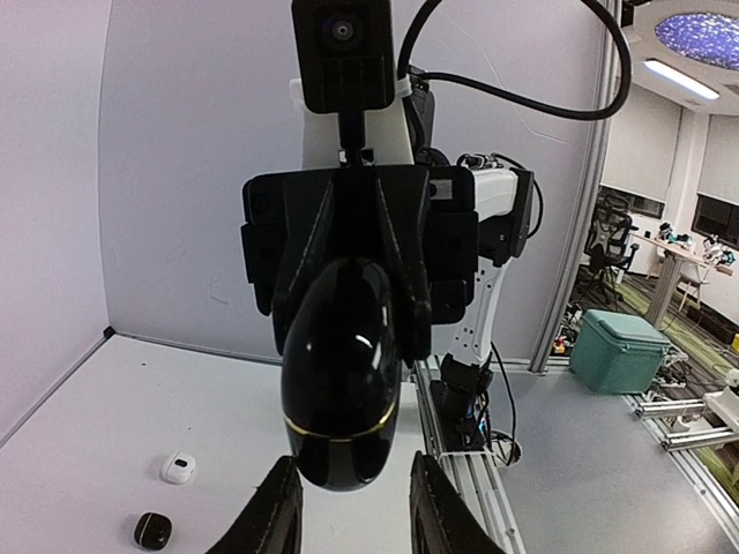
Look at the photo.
the spot at pixel <612, 167> depth estimate ... 4529 millimeters
estimated depth of the spot at pixel <453, 476> ... 560 millimeters
the spot at pixel <67, 149> → the spot at pixel <612, 167> length ... 5791 millimeters
dist the spot at pixel <248, 440> to the spot at pixel <453, 476> ... 339 millimeters
farther from lens, the spot at pixel <248, 440> or the spot at pixel <112, 184> ... The spot at pixel <112, 184>
nearer item, the spot at pixel <639, 413> vs the spot at pixel <67, 149> ... The spot at pixel <67, 149>
the spot at pixel <554, 44> observed depth ... 634 millimeters
straight-line distance the spot at pixel <112, 184> to the spot at pixel <639, 413> ... 1303 millimeters
